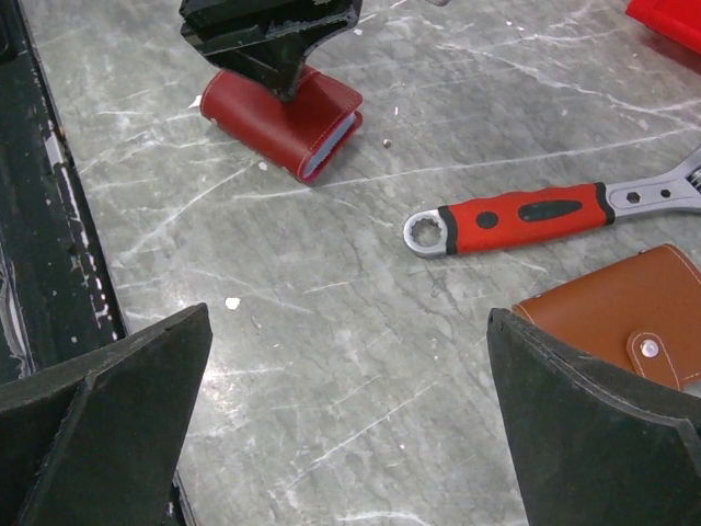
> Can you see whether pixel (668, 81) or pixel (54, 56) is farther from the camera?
pixel (54, 56)
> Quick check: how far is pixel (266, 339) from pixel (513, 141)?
0.222 m
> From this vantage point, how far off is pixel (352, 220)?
0.336 m
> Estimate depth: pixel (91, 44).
0.430 m
